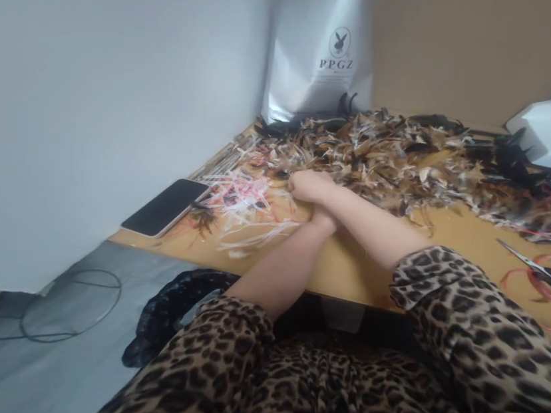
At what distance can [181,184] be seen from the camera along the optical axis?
1.526 feet

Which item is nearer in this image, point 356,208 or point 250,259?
point 356,208

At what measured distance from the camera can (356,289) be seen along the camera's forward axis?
0.311 m

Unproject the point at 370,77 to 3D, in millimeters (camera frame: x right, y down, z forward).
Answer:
(253, -453, 540)

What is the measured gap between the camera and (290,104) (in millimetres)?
557

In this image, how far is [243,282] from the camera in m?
0.277

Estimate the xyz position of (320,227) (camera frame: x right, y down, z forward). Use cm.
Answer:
(7.3, 4.5, 32.9)

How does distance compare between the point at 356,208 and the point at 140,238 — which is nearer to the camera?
the point at 356,208

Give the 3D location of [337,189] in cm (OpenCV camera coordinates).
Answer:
(9.7, -3.4, 31.9)

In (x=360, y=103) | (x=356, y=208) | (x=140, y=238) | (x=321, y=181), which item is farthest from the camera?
(x=360, y=103)

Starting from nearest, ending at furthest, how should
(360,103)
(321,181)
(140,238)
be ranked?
(321,181), (140,238), (360,103)

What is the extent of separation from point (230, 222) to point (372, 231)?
0.258 m

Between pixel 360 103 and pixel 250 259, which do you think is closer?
pixel 250 259

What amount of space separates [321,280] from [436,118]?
0.711 m

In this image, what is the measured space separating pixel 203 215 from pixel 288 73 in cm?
48.0

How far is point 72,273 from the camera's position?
3.417ft

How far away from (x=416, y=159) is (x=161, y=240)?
0.518 m

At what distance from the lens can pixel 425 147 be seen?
0.395m

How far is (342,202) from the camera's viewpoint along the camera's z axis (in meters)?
0.295

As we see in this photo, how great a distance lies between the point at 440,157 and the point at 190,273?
0.822m

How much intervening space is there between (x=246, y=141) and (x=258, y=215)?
314 millimetres

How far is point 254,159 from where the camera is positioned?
52.9 centimetres

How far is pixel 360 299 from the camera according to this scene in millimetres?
300
